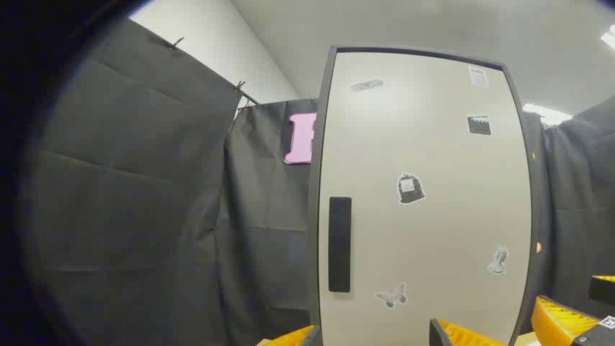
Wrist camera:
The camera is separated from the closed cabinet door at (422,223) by 288 mm.
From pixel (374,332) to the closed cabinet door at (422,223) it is 213 mm.
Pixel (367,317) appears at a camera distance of 271 mm.
